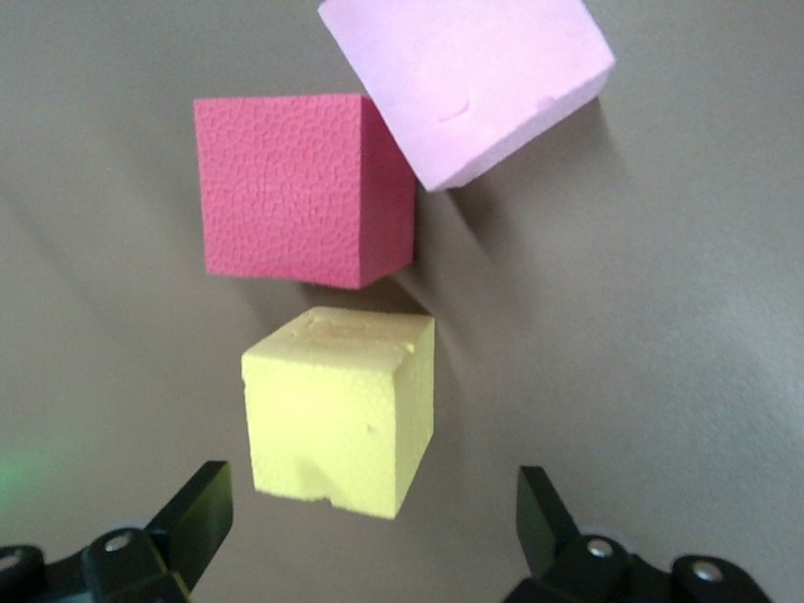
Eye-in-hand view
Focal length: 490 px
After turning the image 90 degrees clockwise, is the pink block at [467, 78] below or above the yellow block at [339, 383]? below
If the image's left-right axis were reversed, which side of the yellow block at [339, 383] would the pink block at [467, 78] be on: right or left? left
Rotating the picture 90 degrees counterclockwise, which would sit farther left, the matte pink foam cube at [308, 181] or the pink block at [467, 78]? the pink block
